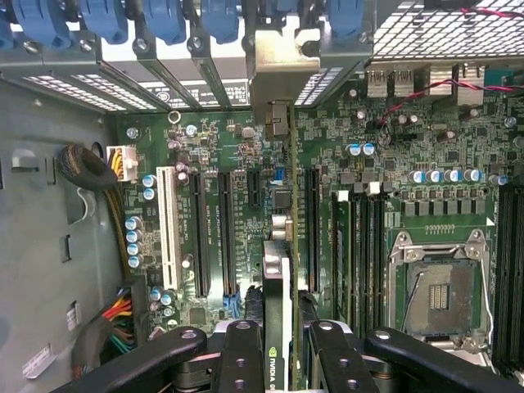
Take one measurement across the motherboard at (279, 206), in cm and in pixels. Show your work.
True size ≈ 27.4 cm
Edges: (124, 196), (497, 222)
Size in the image = √((497 − 124)² + (222 − 196)²) = 374 px
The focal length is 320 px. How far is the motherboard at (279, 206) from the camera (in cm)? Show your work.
Depth = focal length × true size ÷ size in the image = 320 × 27.4 ÷ 374 = 23.4 cm
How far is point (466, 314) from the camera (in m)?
0.242
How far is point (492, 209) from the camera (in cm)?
23.6
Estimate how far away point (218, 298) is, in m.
0.240
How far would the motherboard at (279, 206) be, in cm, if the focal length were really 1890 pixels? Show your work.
Depth = focal length × true size ÷ size in the image = 1890 × 27.4 ÷ 374 = 138.5 cm
